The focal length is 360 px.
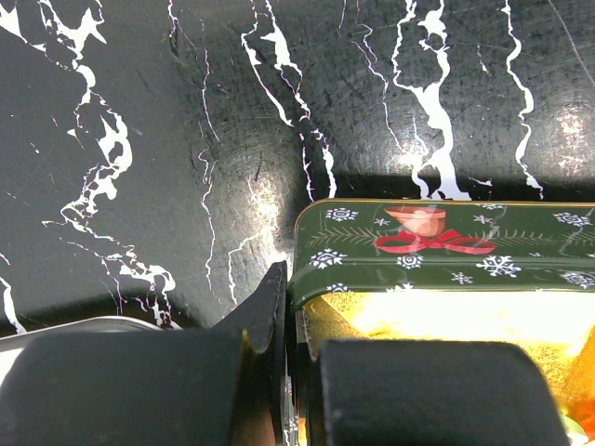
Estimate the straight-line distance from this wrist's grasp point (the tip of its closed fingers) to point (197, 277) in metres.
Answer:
0.070

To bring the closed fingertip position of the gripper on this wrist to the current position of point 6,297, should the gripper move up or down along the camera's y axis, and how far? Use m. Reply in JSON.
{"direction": "down", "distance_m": 0.022}

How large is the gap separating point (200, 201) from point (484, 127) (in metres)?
0.138

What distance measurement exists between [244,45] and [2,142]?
132mm

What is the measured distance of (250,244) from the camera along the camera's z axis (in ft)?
0.613

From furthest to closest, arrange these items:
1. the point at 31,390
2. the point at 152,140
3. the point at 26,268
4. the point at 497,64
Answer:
the point at 26,268 > the point at 152,140 > the point at 497,64 > the point at 31,390

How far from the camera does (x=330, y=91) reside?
0.529 feet

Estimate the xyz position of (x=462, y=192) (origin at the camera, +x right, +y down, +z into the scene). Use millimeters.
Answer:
(77, -16, 171)

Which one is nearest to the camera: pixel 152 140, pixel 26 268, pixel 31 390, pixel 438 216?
pixel 31 390

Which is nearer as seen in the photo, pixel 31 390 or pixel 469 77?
pixel 31 390

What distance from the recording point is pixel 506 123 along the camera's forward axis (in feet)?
0.525

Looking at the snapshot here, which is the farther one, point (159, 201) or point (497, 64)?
point (159, 201)

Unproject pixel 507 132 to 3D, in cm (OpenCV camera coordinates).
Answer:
(9.3, -4.2, 16.1)

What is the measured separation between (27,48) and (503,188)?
9.05 inches

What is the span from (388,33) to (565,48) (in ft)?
0.242

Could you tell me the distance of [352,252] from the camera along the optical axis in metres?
0.111

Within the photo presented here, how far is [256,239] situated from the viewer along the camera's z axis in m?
0.185

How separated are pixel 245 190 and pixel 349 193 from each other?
1.98 inches

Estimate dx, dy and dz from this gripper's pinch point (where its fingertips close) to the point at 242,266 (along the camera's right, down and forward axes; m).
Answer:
(-0.028, 0.002, 0.041)

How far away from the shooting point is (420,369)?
0.033 metres

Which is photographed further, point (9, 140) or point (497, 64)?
point (9, 140)

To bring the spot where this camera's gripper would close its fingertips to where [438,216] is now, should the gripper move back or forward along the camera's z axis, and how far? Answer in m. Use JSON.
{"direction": "back", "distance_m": 0.020}

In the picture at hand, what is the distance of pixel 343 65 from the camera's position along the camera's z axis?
6.21 inches

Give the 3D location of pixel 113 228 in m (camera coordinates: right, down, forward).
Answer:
(-0.097, 0.001, 0.189)

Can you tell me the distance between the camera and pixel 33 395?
0.099 ft

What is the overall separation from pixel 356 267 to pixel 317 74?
0.097m

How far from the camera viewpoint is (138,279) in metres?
0.198
